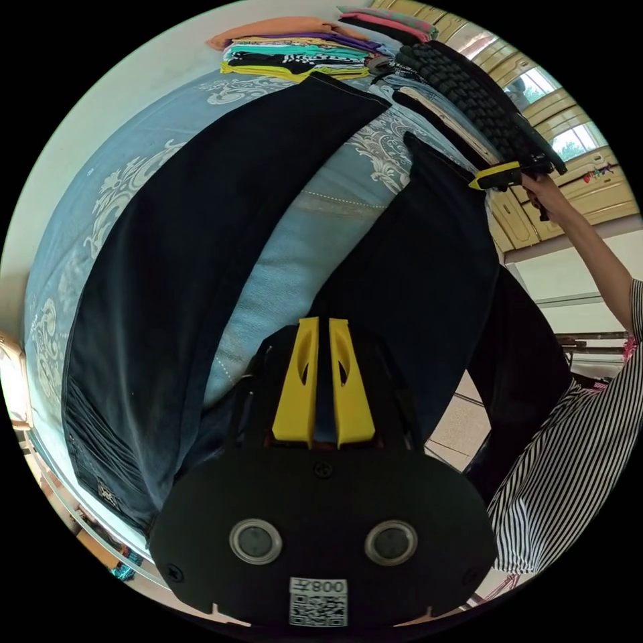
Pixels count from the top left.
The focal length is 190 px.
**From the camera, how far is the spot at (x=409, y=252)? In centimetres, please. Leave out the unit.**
24.1

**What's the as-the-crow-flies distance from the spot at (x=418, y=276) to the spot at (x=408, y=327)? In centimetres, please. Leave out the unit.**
7.5

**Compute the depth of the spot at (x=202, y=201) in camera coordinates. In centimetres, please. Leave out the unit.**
18.9

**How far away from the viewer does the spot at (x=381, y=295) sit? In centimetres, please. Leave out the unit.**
23.0

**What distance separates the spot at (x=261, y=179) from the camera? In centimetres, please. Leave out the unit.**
20.6

